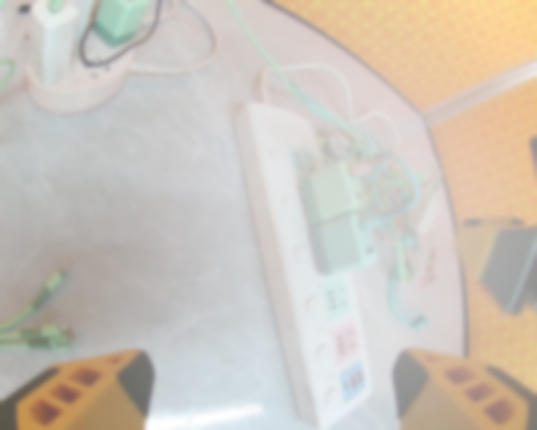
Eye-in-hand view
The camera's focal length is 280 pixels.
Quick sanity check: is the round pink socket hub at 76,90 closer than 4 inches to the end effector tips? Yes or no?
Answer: no
